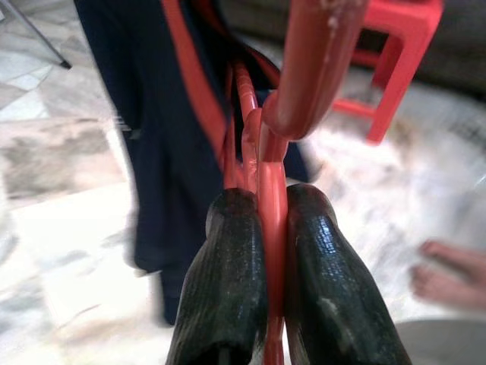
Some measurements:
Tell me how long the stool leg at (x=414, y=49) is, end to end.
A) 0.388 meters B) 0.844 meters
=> A
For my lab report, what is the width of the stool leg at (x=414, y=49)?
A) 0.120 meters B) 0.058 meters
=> B
